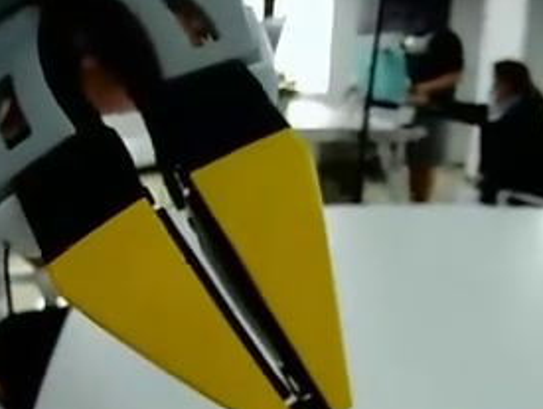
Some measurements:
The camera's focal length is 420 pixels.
<question>Work out whether point 289,336 or point 332,46 is the more distant one.</question>
<answer>point 332,46</answer>
<question>Work out whether point 376,172 or point 326,97 is the more distant one.</question>
<answer>point 326,97</answer>
<question>From this vantage point, how far off is point 295,384, in centimetres?</question>
<answer>6.3 centimeters</answer>
<question>distance from point 376,172 to point 332,46, in centimetres?</question>
<answer>195.9 centimeters</answer>
<question>Estimate the distance from the camera to point 338,372. Report lengths in centimetres.</question>
<answer>6.1 centimeters</answer>
<question>what is distance of point 153,259 to the camera
Report lengths in centimetres.</question>
<answer>6.4 centimeters</answer>
<question>Judging from the image, how far is point 295,384 from point 289,336, in centimetres?</question>
<answer>0.9 centimeters</answer>
<question>What is the true 3D distance from point 338,372 to point 153,259, in centimetres?</question>
<answer>3.4 centimeters</answer>
